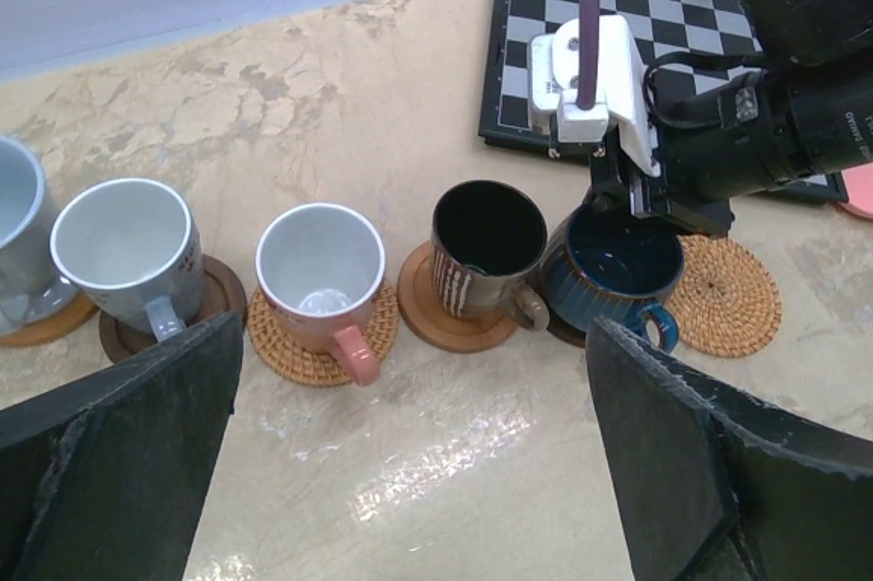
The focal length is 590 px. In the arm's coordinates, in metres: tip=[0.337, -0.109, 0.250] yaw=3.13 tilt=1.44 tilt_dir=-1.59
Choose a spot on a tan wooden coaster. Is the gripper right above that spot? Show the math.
Tan wooden coaster: at (726, 303)
Going straight down, the gripper lands at: (388, 500)
Offset right in the picture ≈ 0.244 m
Offset up in the picture ≈ 0.138 m
Picture right, in the arm's axes = (cos(yaw), sin(yaw)) = (cos(3.13), sin(3.13)) = (-1.000, 0.012)
Picture up, in the arm's axes = (-sin(yaw), cos(yaw)) = (-0.012, -1.000)
Move = offset right · picture right + offset up · picture up = 0.244 · (-1.000, 0.012) + 0.138 · (-0.012, -1.000) = (-0.246, -0.135) m
Target = tip + move = (0.337, -0.109) + (-0.246, -0.135) = (0.091, -0.244) m
Distance to move = √((-0.246)² + (-0.135)²) = 0.281 m
Lined up (within 0.02 m)? 0.281 ≥ 0.02, so no
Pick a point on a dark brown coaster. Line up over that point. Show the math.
Dark brown coaster: at (121, 341)
Going straight down, the gripper lands at: (388, 500)
Offset right in the picture ≈ -0.171 m
Offset up in the picture ≈ 0.087 m
Picture right, in the arm's axes = (cos(yaw), sin(yaw)) = (cos(3.13), sin(3.13)) = (-1.000, 0.012)
Picture up, in the arm's axes = (-sin(yaw), cos(yaw)) = (-0.012, -1.000)
Move = offset right · picture right + offset up · picture up = -0.171 · (-1.000, 0.012) + 0.087 · (-0.012, -1.000) = (0.170, -0.089) m
Target = tip + move = (0.337, -0.109) + (0.170, -0.089) = (0.507, -0.198) m
Distance to move = √(0.170² + (-0.089)²) = 0.192 m
Lined up before the move (within 0.02 m)? 0.192 ≥ 0.02, so no
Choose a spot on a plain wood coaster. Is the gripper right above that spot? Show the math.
Plain wood coaster: at (447, 333)
Going straight down, the gripper lands at: (388, 500)
Offset right in the picture ≈ 0.034 m
Offset up in the picture ≈ 0.102 m
Picture right, in the arm's axes = (cos(yaw), sin(yaw)) = (cos(3.13), sin(3.13)) = (-1.000, 0.012)
Picture up, in the arm's axes = (-sin(yaw), cos(yaw)) = (-0.012, -1.000)
Move = offset right · picture right + offset up · picture up = 0.034 · (-1.000, 0.012) + 0.102 · (-0.012, -1.000) = (-0.035, -0.102) m
Target = tip + move = (0.337, -0.109) + (-0.035, -0.102) = (0.302, -0.211) m
Distance to move = √((-0.035)² + (-0.102)²) = 0.108 m
Lined up (within 0.02 m)? 0.108 ≥ 0.02, so no
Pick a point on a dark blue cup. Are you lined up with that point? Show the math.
Dark blue cup: at (612, 267)
Going straight down, the gripper lands at: (388, 500)
Offset right in the picture ≈ 0.142 m
Offset up in the picture ≈ 0.141 m
Picture right, in the arm's axes = (cos(yaw), sin(yaw)) = (cos(3.13), sin(3.13)) = (-1.000, 0.012)
Picture up, in the arm's axes = (-sin(yaw), cos(yaw)) = (-0.012, -1.000)
Move = offset right · picture right + offset up · picture up = 0.142 · (-1.000, 0.012) + 0.141 · (-0.012, -1.000) = (-0.144, -0.139) m
Target = tip + move = (0.337, -0.109) + (-0.144, -0.139) = (0.193, -0.248) m
Distance to move = √((-0.144)² + (-0.139)²) = 0.200 m
Lined up (within 0.02 m)? 0.200 ≥ 0.02, so no
